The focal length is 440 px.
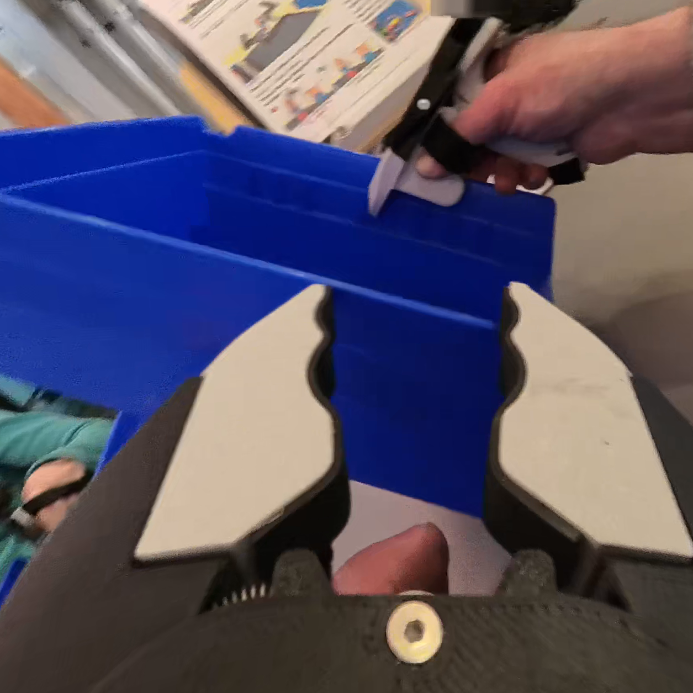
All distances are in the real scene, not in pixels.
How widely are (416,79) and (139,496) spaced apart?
1.423 ft

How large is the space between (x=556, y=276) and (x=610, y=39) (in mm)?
180

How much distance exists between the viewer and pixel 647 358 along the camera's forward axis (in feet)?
0.804

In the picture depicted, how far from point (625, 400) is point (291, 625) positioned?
6.7 cm

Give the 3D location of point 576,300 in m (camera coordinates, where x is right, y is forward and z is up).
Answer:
(0.179, 0.314, 0.036)

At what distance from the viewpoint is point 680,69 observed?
0.600 feet

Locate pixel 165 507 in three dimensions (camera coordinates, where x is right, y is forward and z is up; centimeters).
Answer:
(-2.5, 7.3, -2.3)

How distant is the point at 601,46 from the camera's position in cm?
20.5

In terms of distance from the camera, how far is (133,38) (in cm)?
388.0

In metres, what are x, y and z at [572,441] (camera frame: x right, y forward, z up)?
(0.039, 0.072, -0.016)

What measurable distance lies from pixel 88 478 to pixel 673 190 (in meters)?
0.927

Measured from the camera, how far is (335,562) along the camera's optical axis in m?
0.323

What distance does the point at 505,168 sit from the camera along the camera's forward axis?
280mm

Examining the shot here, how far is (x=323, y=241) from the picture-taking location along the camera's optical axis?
360 millimetres

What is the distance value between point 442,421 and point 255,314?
7.7 cm

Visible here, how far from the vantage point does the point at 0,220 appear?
182 millimetres

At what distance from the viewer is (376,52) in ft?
1.407
